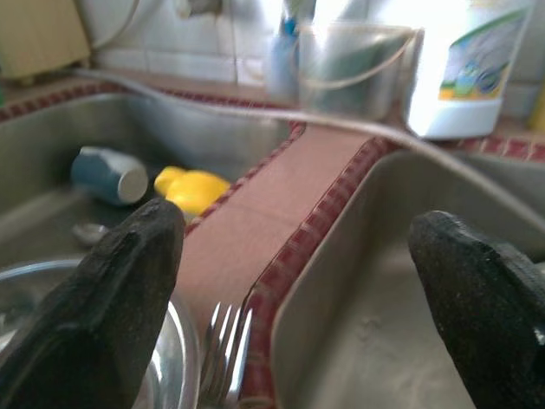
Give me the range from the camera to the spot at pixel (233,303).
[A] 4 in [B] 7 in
[B] 7 in
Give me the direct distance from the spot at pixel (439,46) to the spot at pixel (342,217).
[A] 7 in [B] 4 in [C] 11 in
[A] 7 in
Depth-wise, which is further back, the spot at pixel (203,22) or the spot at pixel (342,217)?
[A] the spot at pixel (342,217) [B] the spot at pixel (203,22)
[B] the spot at pixel (203,22)
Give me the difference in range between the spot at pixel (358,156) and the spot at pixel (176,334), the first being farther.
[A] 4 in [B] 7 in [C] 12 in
[B] 7 in
